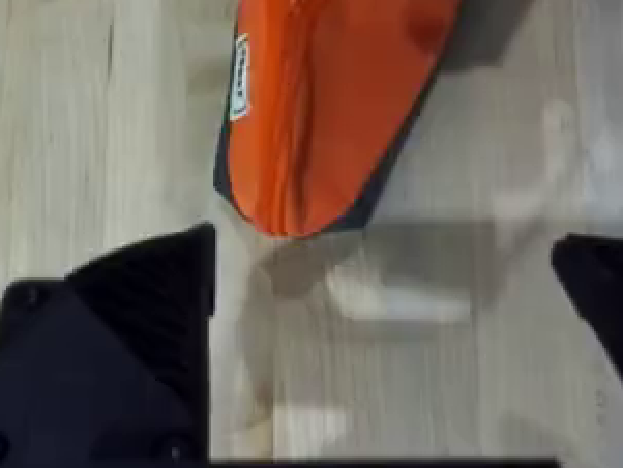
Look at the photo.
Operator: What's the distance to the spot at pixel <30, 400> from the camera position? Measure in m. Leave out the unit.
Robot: 0.129
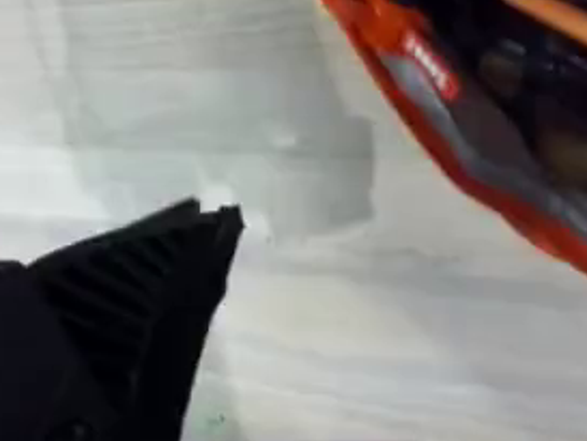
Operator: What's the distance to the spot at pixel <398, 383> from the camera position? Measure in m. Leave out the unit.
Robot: 0.417
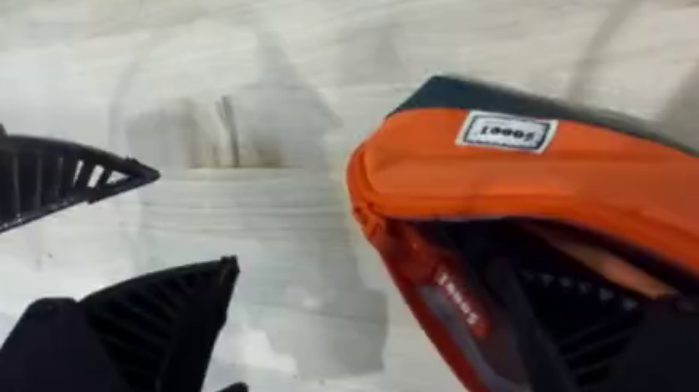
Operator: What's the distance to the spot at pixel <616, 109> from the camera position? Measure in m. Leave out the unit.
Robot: 0.257
